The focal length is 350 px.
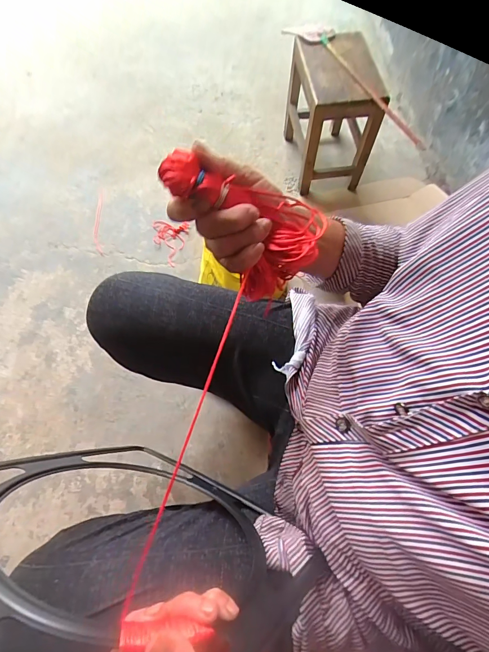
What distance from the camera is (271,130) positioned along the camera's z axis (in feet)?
3.515

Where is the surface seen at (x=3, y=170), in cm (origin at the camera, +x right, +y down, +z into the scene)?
(-75.2, -48.7, 109.0)

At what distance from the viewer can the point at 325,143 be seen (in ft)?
3.514

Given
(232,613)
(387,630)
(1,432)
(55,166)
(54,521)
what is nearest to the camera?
(232,613)

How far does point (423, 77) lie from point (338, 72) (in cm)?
37.2

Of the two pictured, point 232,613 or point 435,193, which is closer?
point 232,613

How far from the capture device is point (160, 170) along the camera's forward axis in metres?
0.289

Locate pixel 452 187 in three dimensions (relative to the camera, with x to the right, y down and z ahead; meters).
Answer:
(0.565, -0.378, 0.949)

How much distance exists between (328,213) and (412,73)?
0.472 meters

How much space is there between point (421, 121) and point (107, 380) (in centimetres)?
113.7

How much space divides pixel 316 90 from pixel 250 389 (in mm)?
688

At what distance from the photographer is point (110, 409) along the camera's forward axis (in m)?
0.836

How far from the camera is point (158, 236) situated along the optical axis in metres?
0.989

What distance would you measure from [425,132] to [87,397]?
1176mm

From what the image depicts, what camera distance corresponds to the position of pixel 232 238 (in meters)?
0.313

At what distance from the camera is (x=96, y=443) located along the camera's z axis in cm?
81.4

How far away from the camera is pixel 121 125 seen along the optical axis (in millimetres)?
1133

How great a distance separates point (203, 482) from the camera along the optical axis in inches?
18.47

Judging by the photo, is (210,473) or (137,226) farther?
(137,226)

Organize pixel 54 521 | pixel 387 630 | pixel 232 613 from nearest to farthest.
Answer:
pixel 232 613, pixel 387 630, pixel 54 521

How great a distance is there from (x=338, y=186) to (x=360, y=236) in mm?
724

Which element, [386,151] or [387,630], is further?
[386,151]

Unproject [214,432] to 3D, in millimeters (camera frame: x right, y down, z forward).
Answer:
(-69, 246, 809)
